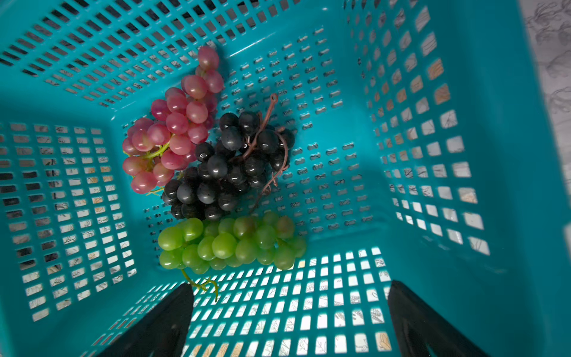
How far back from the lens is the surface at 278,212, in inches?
8.0 in, roughly.
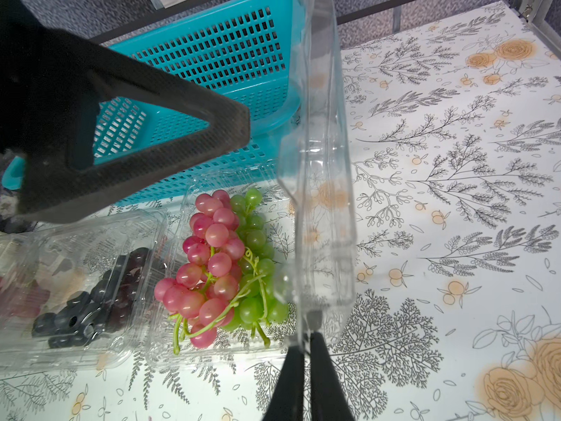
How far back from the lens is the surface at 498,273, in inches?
6.9 in, roughly.
